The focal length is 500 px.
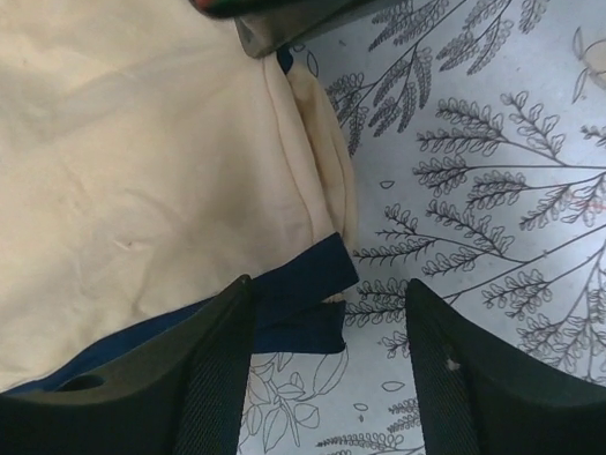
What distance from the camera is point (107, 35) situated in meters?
0.169

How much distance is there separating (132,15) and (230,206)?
0.071 m

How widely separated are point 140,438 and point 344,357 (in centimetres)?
10.5

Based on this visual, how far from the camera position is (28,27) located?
0.588 feet

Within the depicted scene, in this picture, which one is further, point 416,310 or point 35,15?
point 35,15

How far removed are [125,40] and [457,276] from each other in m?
0.131

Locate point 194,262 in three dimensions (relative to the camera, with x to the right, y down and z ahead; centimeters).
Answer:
(-3.4, 1.1, 16.0)

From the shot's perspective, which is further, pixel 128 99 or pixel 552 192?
pixel 128 99

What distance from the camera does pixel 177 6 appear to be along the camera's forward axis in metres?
0.160

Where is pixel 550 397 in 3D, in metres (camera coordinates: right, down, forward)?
(0.033, 0.023, 0.063)

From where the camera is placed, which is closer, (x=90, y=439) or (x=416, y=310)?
(x=90, y=439)

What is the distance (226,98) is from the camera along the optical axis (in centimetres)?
15.4

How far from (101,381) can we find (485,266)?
4.28 inches

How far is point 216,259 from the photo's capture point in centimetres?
15.9

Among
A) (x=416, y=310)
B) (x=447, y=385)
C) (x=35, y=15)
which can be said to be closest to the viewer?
(x=447, y=385)

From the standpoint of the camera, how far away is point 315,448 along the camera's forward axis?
16.7 centimetres

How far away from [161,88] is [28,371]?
0.336ft

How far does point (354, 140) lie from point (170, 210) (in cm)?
6.2

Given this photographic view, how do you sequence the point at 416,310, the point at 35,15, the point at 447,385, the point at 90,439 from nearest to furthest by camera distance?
the point at 90,439 → the point at 447,385 → the point at 416,310 → the point at 35,15

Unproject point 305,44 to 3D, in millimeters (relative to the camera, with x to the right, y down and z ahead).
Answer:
(1, -56, 152)

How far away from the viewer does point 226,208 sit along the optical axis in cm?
15.7

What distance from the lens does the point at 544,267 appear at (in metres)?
0.139

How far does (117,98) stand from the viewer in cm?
16.6
